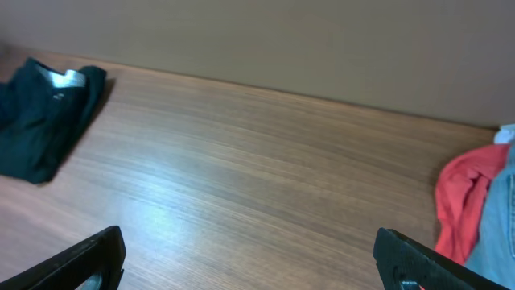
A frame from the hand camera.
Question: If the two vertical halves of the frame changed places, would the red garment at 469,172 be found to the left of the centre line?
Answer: yes

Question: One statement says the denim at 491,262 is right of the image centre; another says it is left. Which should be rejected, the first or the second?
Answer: the second

